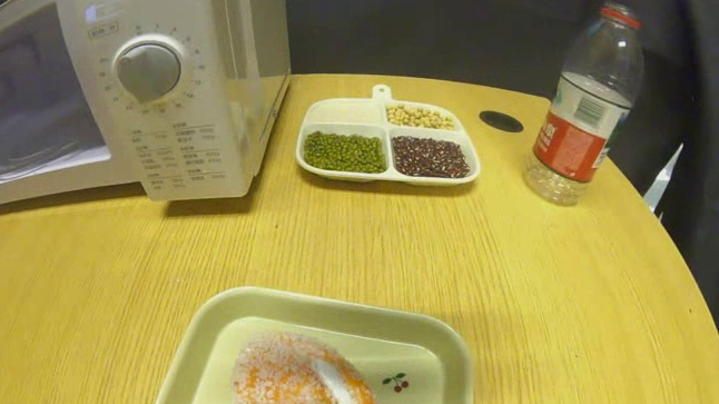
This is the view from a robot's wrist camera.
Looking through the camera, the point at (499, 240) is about 25.7 centimeters away.
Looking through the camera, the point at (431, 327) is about 17.9 centimeters away.
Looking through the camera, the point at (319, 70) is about 57.2 centimeters away.
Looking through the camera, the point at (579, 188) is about 28.9 centimeters away.
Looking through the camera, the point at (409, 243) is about 24.8 centimeters away.
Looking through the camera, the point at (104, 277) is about 20.6 centimeters away.
